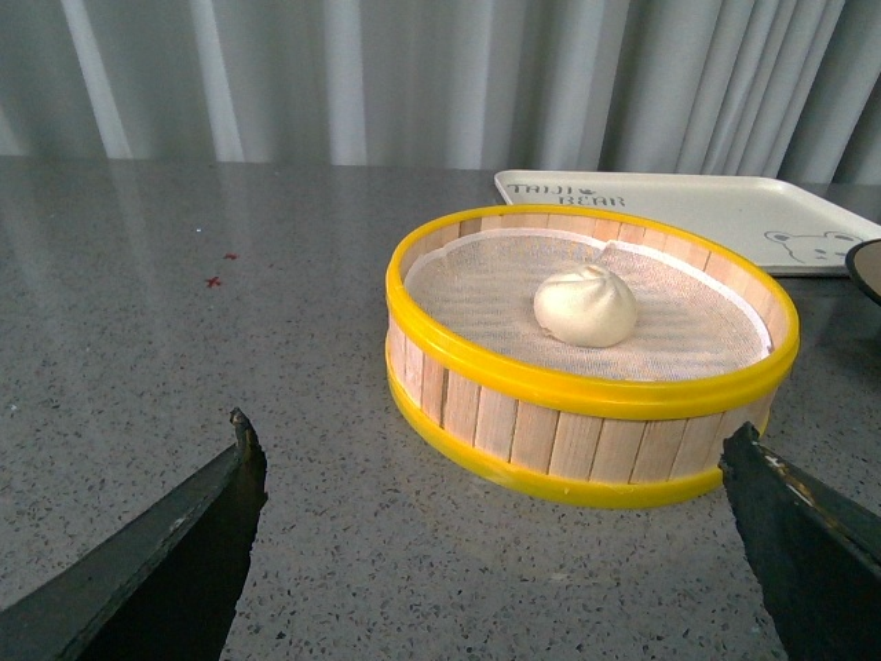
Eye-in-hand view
### If someone looks at a mirrored copy of this photo, which side, left or right, should they search for the cream-white bun?
left

### Would the centre of the photo get closer to the cream-white bun if the cream-white bun were nudged slightly leftward?
yes

